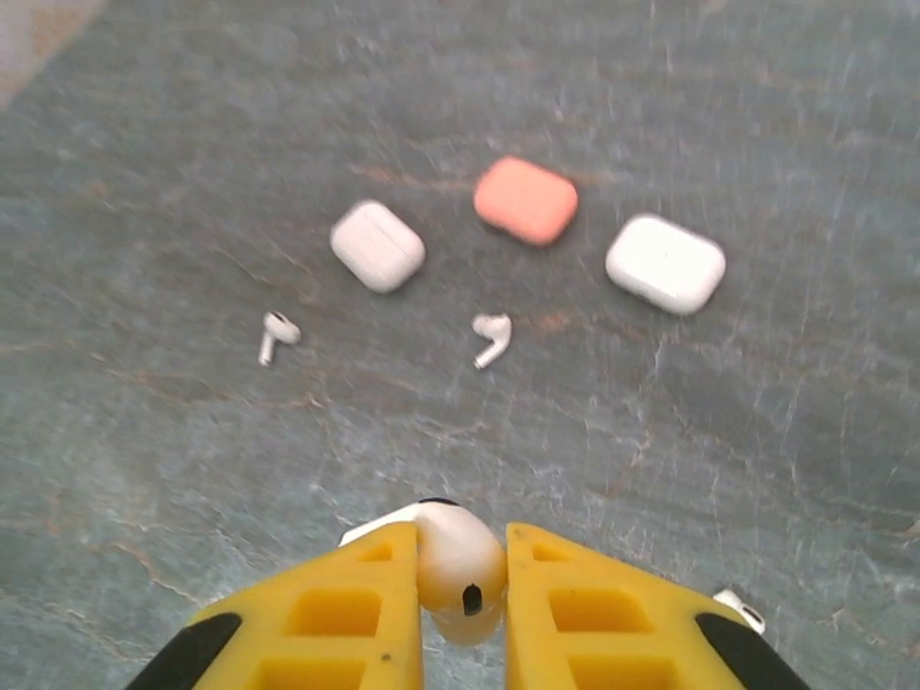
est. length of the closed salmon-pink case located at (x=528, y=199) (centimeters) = 6.3
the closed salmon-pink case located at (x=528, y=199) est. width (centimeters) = 4.4
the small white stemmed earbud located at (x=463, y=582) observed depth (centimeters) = 8.2
